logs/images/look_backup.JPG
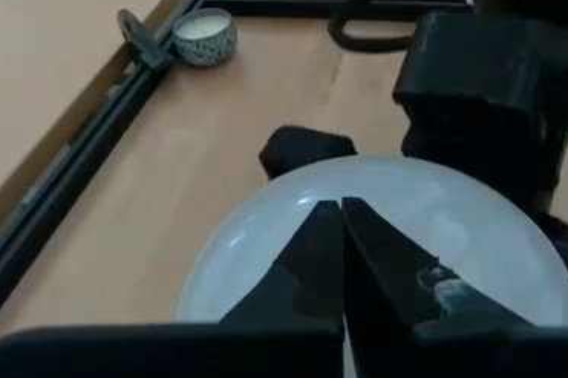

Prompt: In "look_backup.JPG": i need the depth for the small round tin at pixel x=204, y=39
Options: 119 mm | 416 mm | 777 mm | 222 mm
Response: 416 mm

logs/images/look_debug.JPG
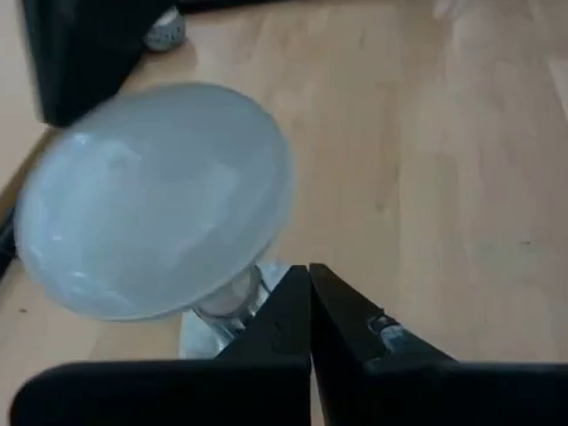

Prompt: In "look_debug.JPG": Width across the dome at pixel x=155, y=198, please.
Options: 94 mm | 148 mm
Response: 94 mm

